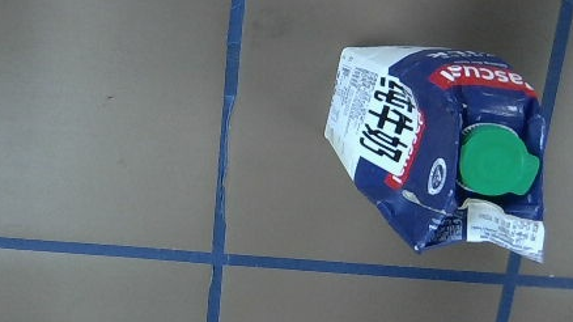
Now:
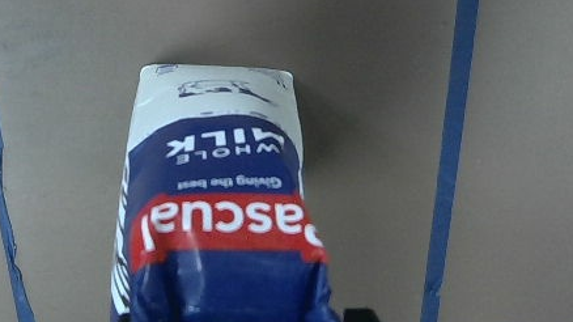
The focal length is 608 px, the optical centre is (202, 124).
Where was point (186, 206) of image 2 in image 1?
[465, 67]
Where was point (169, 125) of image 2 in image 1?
[417, 52]
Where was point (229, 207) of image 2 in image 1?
[486, 70]
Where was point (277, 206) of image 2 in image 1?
[509, 73]
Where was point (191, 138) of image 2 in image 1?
[442, 52]
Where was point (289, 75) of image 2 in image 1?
hidden
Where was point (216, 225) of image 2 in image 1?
[481, 76]
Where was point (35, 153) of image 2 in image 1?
[257, 102]
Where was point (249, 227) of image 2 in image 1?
[497, 79]
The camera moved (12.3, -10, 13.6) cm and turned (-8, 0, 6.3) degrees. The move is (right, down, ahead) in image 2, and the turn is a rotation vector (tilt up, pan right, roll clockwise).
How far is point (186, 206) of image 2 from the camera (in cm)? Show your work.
In image 1: (465, 67)
Lens distortion: small
Without the rotation = (465, 67) rotated by (8, 0, -6.3) degrees = (459, -50)
Parallax in x = 459 - 186 = 273 px
Pixels from centre = 459 - 202 = 257 px
Depth = (focal length * move right - pixels from centre * move ahead) / parallax = (608 * 12.3 - 257 * 13.6) / 273 = (7478.4 - 3495.2) / 273 = 3983.2 / 273 = 14.6 cm
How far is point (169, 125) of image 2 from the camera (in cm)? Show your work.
In image 1: (417, 52)
Lens distortion: small
Without the rotation = (417, 52) rotated by (8, 0, -6.3) degrees = (409, -60)
Parallax in x = 409 - 169 = 240 px
Pixels from centre = 409 - 202 = 207 px
Depth = (focal length * move right - pixels from centre * move ahead) / parallax = (608 * 12.3 - 207 * 13.6) / 240 = (7478.4 - 2815.2) / 240 = 4663.2 / 240 = 19.4 cm
